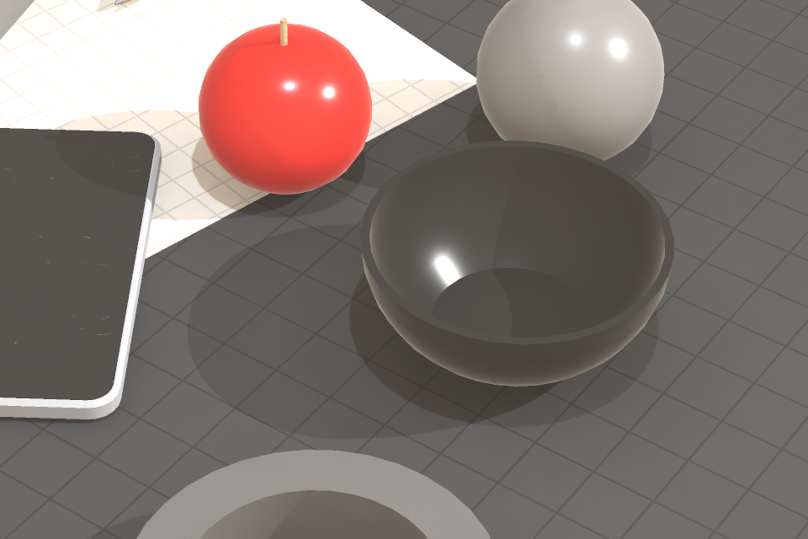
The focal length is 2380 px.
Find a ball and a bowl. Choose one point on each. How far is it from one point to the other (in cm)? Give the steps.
Ball: at (571, 73), depth ≈ 81.2 cm
Bowl: at (516, 259), depth ≈ 81.0 cm
Difference in the image plane ≈ 6.6 cm
Depth difference = 81.2 − 81.0 = 0.2 cm
Straight-line distance = √(difference in the image plane² + depth difference²) = √(6.6² + 0.2²) = 6.6 cm
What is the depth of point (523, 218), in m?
0.811
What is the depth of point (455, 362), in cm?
74.3
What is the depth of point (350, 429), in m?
0.757
